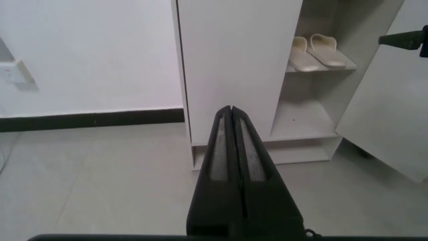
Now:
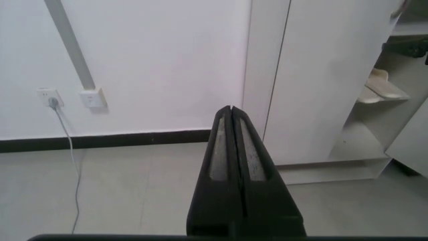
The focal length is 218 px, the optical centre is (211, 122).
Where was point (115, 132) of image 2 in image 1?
[50, 113]
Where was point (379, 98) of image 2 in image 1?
[319, 66]
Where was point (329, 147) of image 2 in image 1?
[269, 124]
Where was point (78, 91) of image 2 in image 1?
out of view
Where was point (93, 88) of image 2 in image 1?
[12, 59]
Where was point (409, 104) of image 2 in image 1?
[357, 74]
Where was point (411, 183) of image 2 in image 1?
[370, 167]
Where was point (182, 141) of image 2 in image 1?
[125, 123]
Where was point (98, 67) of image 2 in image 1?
[12, 35]
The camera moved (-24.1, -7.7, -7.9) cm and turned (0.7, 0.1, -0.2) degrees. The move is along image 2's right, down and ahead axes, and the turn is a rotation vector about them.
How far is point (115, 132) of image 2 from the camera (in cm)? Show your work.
Match in image 1: (50, 113)
Lens distortion: small
Without the rotation = (50, 113) rotated by (-0.7, -0.1, 0.2) degrees = (50, 115)
Parallax in x = 50 − 115 = -65 px
Pixels from centre = 50 − 211 = -161 px
Depth = (focal length × move right − pixels from centre × move ahead) ÷ parallax = (218 × (-24.1) − (-161) × (-7.9)) ÷ (-65) = (-5253.8 − 1271.9) ÷ (-65) = -6525.7 ÷ (-65) = 100.4 cm
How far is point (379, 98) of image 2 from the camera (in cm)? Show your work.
Match in image 1: (319, 66)
Lens distortion: small
Without the rotation = (319, 66) rotated by (-0.7, -0.1, 0.2) degrees = (318, 69)
Parallax in x = 318 − 379 = -61 px
Pixels from centre = 318 − 211 = 107 px
Depth = (focal length × move right − pixels from centre × move ahead) ÷ parallax = (218 × (-24.1) − 107 × (-7.9)) ÷ (-61) = (-5253.8 − (-845.3)) ÷ (-61) = -4408.5 ÷ (-61) = 72.3 cm
